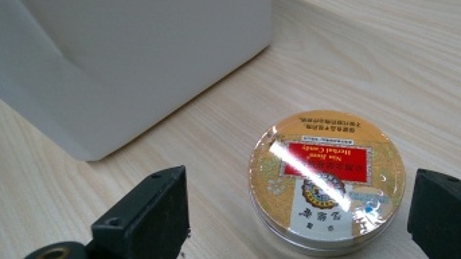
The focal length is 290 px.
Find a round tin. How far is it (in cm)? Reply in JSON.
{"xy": [325, 176], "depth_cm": 12.8}
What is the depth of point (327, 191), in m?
0.124
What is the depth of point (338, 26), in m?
0.234
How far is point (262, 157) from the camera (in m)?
0.136
